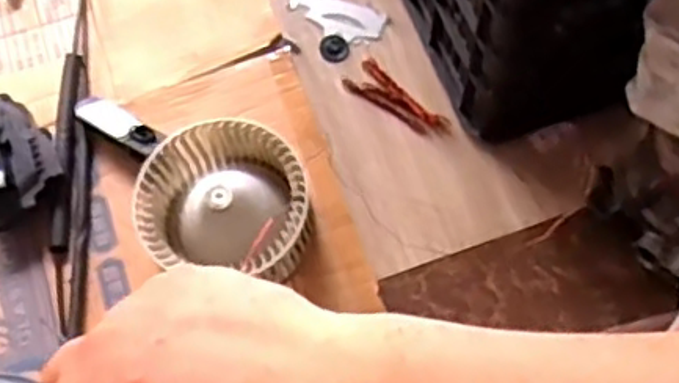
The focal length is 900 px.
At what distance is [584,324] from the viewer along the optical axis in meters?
0.795

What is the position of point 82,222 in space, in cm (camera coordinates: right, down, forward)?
(-23.1, 2.7, 81.4)

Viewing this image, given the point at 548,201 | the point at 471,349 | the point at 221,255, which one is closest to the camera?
the point at 471,349

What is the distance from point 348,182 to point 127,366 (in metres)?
0.592

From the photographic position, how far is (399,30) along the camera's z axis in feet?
2.989

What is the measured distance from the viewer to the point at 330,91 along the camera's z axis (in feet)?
2.892

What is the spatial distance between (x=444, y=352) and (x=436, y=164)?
0.595 m

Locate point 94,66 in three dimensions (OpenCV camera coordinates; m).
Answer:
(-0.241, -0.123, 0.890)

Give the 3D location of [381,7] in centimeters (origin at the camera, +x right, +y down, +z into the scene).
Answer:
(4.4, -19.1, 92.5)

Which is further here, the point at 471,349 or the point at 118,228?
the point at 118,228

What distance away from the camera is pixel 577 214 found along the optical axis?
82.7 cm

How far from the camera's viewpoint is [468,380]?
0.260 meters

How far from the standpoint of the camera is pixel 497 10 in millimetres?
685

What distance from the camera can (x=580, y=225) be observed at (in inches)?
32.51

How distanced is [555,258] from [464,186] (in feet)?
0.353

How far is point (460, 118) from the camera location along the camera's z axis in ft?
2.822

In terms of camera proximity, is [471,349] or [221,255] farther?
[221,255]

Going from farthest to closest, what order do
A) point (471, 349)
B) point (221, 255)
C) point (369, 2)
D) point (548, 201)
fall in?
point (369, 2) > point (548, 201) > point (221, 255) > point (471, 349)

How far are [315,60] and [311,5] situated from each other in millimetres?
70

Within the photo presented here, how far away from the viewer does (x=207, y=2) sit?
89.3cm

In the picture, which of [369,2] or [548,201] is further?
[369,2]

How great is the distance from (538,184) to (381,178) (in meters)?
0.149

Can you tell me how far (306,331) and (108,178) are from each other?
0.592m
